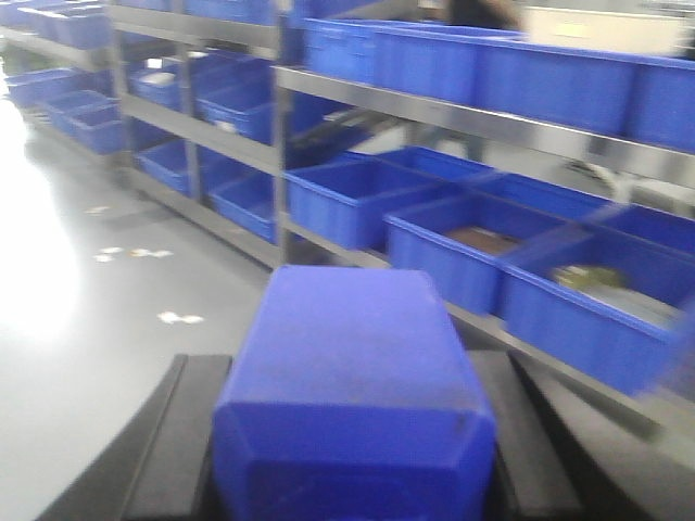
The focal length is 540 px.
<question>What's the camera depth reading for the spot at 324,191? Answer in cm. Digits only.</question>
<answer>163</answer>
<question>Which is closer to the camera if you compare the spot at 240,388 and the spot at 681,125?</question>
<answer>spot at 240,388</answer>
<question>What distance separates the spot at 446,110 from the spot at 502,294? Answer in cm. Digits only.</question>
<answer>47</answer>
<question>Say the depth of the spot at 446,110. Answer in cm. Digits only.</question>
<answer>131</answer>
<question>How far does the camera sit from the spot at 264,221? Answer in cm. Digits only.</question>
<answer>205</answer>
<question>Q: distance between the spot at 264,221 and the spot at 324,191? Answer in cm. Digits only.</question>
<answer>50</answer>
